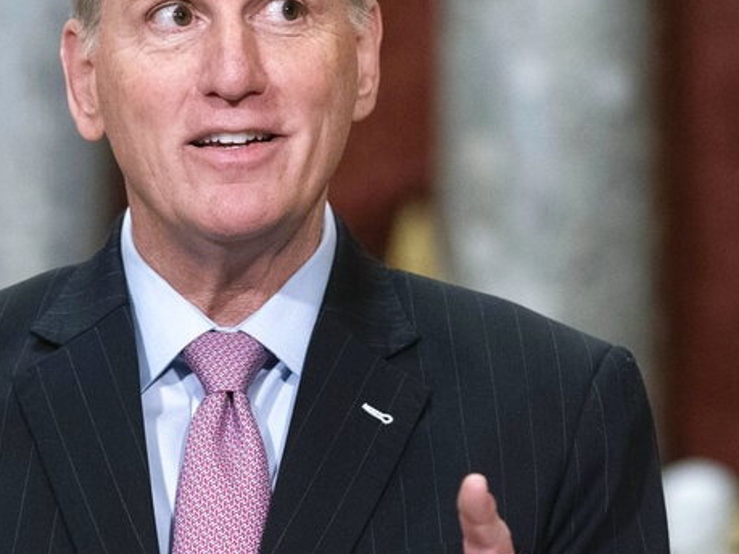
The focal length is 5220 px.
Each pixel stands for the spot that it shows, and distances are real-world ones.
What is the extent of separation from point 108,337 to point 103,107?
0.20 m

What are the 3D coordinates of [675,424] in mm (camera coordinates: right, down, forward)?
(752, 362, 12864)

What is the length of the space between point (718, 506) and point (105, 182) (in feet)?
12.7

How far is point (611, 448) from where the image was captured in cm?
401

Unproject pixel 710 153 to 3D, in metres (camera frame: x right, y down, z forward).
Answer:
(0.85, -0.31, 12.98)

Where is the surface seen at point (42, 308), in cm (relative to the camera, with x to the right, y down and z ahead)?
(-27, 3, 427)

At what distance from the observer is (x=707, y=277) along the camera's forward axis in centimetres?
1294

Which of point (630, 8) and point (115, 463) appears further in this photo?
point (630, 8)

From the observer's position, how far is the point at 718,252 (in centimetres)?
1291

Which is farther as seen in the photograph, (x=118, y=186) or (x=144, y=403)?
(x=118, y=186)

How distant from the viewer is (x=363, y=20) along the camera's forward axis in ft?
14.1

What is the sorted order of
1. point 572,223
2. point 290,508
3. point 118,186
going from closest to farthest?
point 290,508 → point 572,223 → point 118,186

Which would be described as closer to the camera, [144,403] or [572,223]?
[144,403]

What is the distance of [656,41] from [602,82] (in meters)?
0.29

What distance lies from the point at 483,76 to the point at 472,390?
8.30m

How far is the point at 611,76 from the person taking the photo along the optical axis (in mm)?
12338

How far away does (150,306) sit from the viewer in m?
4.18

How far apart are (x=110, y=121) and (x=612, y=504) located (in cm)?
53

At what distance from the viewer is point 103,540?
3.84 meters

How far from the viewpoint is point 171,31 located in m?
4.08

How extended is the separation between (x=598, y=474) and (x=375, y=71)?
56 cm

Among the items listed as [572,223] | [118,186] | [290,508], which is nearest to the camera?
[290,508]

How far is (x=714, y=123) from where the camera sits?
42.6 ft
